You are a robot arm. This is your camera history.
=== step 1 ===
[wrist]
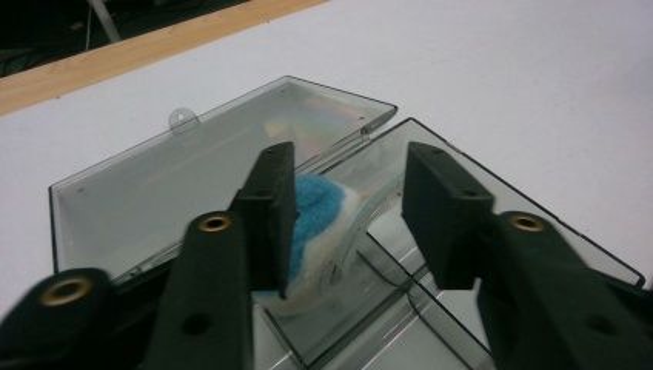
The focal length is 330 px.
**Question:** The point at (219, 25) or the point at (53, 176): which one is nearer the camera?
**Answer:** The point at (53, 176) is closer to the camera.

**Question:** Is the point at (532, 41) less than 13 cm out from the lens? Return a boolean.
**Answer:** false

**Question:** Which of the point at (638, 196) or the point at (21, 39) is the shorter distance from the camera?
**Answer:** The point at (638, 196) is closest.

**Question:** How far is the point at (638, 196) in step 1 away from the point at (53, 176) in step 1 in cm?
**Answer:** About 38.0 cm.

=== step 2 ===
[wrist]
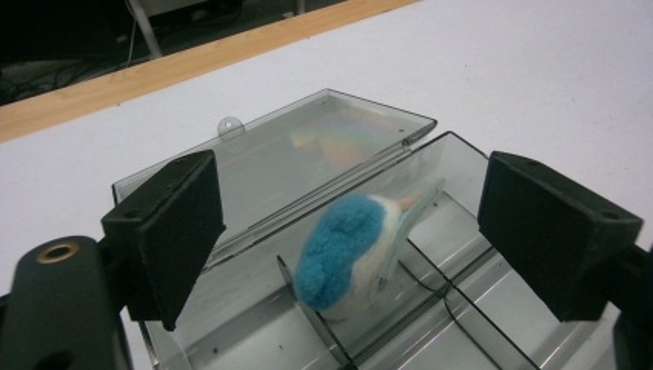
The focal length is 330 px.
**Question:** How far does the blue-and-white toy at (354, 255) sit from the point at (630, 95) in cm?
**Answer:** roughly 31.2 cm

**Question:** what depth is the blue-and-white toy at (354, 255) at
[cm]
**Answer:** 14.2 cm from the camera.

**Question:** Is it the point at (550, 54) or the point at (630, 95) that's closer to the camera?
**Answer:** Looks like the point at (630, 95).

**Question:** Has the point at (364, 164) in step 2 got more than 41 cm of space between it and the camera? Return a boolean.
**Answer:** false

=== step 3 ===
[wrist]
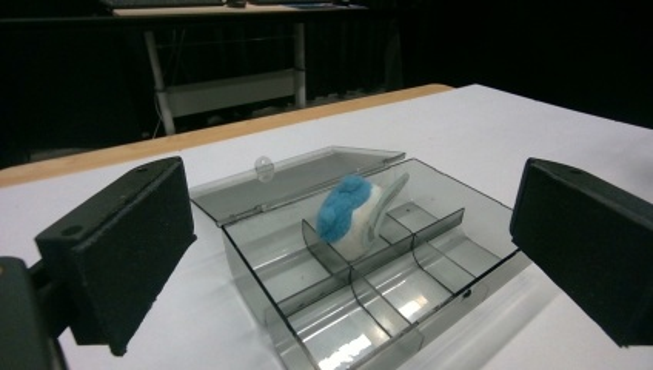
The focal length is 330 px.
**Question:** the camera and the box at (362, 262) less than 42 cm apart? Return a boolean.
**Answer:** true

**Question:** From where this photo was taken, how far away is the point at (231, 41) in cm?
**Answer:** Close to 203.4 cm.

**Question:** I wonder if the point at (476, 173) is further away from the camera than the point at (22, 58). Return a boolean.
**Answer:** false

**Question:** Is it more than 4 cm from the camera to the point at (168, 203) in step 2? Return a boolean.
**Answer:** true

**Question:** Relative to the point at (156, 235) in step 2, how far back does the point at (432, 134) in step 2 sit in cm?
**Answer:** Roughly 18.9 cm farther from the camera.

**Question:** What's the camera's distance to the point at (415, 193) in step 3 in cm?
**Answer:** Somewhere near 31.3 cm.

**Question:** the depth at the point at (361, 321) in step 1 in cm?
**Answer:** 14.9 cm.

